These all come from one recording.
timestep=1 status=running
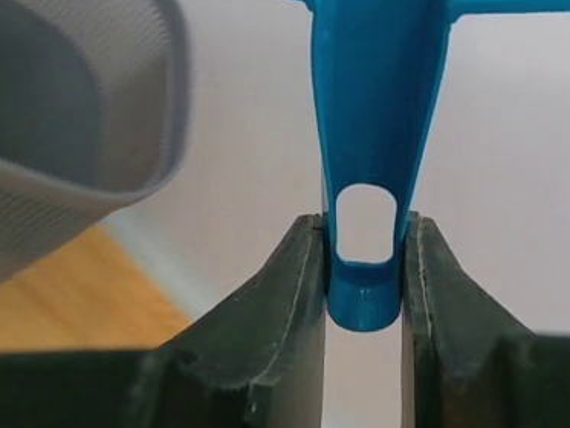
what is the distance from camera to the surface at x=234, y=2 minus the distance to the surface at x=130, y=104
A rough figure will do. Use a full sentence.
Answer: Taking the surface at x=130, y=104 as the reference, the surface at x=234, y=2 is farther away by 3 inches.
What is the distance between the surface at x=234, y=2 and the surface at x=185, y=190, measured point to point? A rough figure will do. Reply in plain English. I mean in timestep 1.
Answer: Straight-line distance, the surface at x=234, y=2 to the surface at x=185, y=190: 9 inches.
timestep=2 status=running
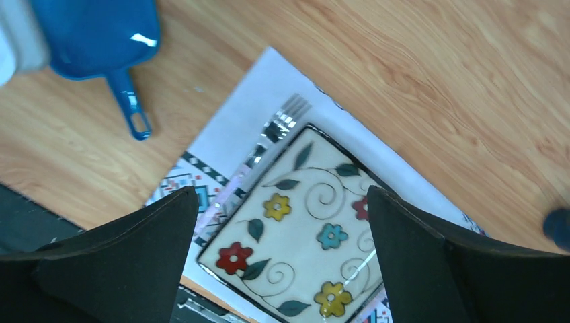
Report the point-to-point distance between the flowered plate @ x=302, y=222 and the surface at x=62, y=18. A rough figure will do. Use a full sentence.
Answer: The surface at x=62, y=18 lies at a distance from the flowered plate @ x=302, y=222 of about 13 inches.
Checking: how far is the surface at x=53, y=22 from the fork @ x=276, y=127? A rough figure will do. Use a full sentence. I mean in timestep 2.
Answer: The distance separating the surface at x=53, y=22 and the fork @ x=276, y=127 is roughly 10 inches.
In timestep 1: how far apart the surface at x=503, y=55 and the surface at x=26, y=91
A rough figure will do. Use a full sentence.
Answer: The actual distance between the surface at x=503, y=55 and the surface at x=26, y=91 is close to 16 inches.
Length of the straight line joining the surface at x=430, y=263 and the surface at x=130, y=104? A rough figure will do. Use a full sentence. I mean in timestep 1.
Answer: The direct distance between the surface at x=430, y=263 and the surface at x=130, y=104 works out to 18 inches.
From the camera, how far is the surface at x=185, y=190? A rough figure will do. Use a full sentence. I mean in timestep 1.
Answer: Looking through the camera, the surface at x=185, y=190 is about 29 inches away.
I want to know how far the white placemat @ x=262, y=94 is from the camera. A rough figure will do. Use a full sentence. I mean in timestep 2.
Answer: The white placemat @ x=262, y=94 has a depth from the camera of 13 inches.
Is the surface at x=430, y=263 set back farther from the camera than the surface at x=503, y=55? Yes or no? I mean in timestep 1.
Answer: no
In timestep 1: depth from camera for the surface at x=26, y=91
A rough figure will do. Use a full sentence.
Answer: Along the camera's viewing axis, the surface at x=26, y=91 is 23 inches out.
